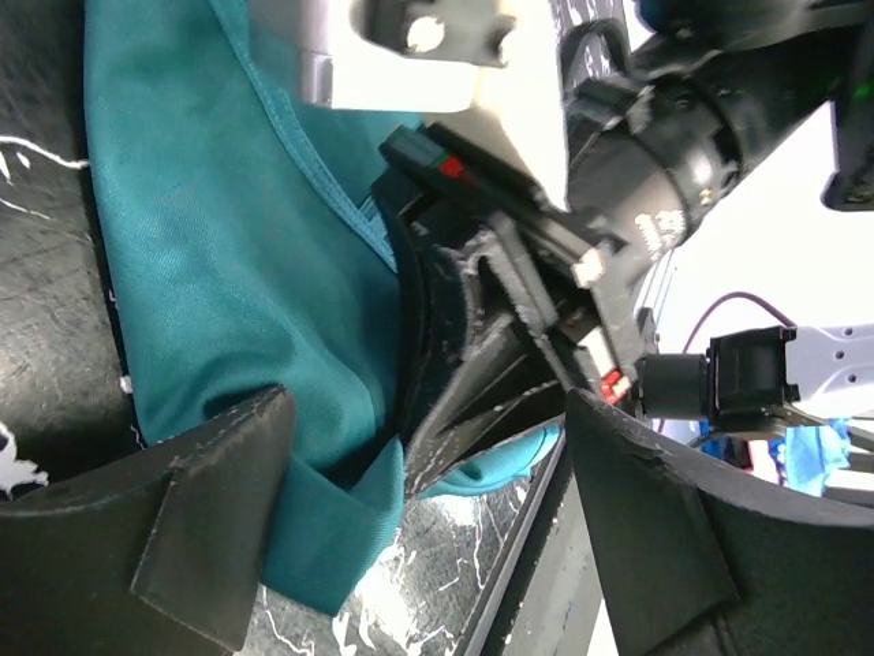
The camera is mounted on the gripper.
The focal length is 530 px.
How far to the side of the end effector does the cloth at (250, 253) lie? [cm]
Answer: left: 5.3 centimeters
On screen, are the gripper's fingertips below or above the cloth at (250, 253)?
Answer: below
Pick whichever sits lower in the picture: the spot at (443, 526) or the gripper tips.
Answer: the spot at (443, 526)
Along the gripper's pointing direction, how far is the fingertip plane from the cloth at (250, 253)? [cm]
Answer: approx. 3.6 centimeters
